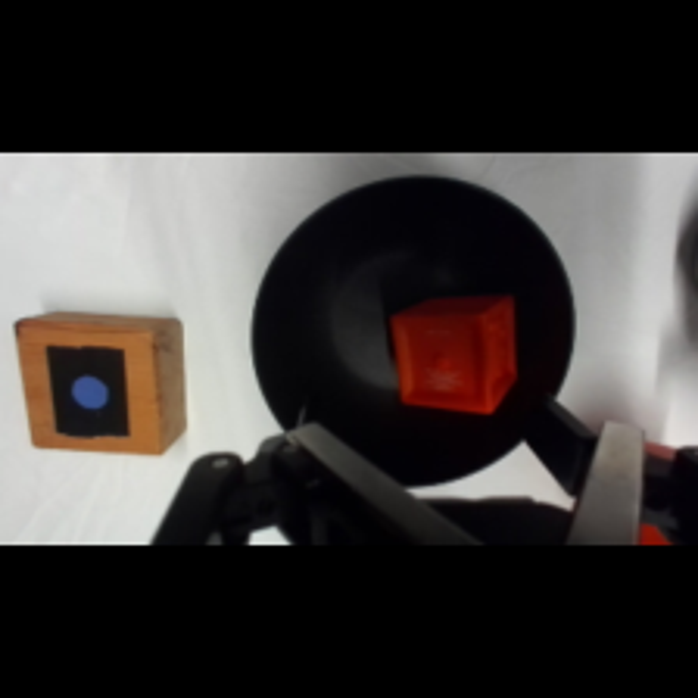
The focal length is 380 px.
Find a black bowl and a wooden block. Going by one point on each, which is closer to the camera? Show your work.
Black bowl: at (322, 331), depth ~ 26.3 cm
Wooden block: at (135, 363), depth ~ 23.7 cm
Comparison: 23.7 < 26.3
Answer: wooden block
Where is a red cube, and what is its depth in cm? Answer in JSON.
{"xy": [456, 353], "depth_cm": 21.0}
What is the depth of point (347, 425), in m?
0.257
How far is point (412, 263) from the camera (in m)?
0.255
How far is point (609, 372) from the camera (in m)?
0.275
